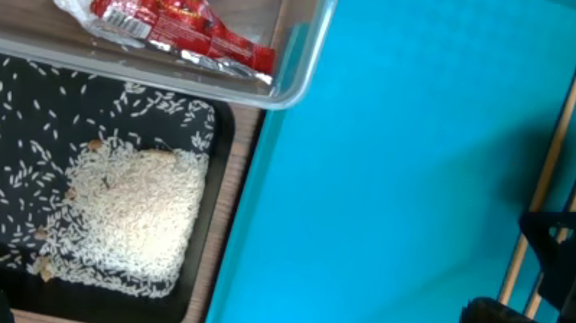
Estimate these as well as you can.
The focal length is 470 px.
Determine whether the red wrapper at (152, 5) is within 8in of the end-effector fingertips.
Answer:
no
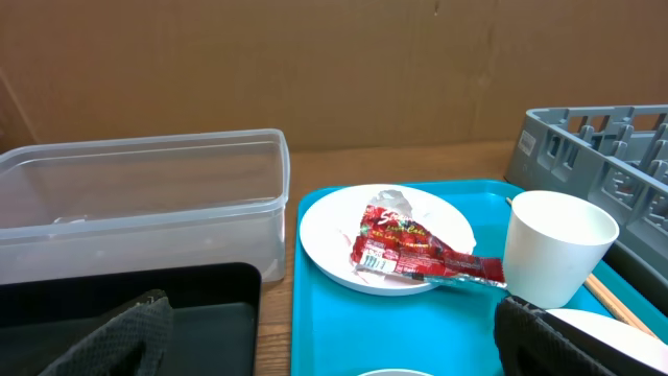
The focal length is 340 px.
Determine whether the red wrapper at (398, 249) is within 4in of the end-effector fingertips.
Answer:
no
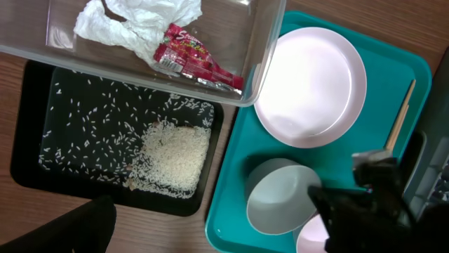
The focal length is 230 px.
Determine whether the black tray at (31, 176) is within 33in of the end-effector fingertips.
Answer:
yes
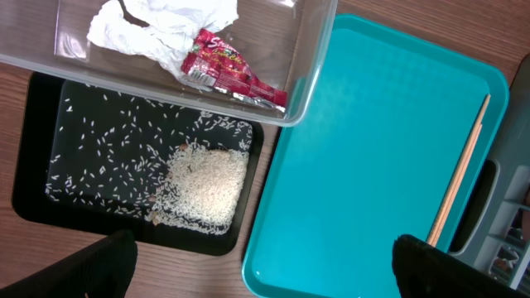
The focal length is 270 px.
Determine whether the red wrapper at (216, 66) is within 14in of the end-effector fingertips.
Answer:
yes
